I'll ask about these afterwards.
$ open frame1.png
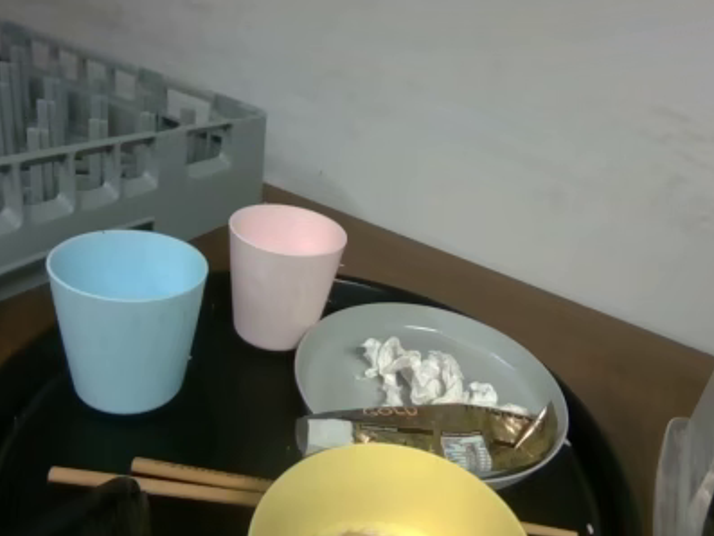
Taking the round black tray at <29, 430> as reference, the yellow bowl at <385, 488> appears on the right side in the photo.
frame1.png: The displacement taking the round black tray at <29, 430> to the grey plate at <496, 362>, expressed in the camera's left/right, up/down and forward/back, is 26 cm to the right, 2 cm up and 15 cm forward.
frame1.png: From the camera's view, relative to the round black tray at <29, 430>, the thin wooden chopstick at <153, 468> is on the right.
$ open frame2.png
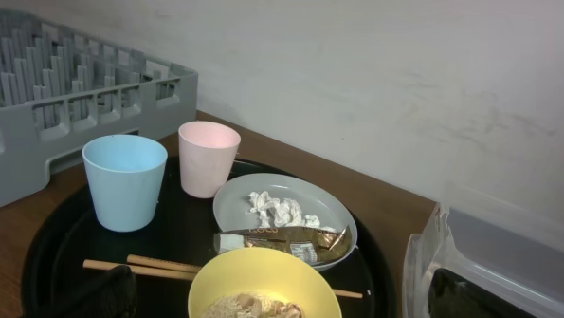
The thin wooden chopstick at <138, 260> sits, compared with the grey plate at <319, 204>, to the left in the photo.
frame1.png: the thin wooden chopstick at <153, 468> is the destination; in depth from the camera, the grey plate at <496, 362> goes closer
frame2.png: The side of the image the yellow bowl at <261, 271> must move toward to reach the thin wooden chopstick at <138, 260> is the left.
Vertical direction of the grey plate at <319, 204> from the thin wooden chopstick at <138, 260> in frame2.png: up
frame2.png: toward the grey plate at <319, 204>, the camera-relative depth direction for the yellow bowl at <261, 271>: farther
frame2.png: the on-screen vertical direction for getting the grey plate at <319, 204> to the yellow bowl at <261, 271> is down
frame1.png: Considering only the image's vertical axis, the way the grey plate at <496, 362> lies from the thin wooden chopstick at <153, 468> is up.
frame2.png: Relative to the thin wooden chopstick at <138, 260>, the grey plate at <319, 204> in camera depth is farther.
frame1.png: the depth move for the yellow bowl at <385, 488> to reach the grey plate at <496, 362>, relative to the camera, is farther
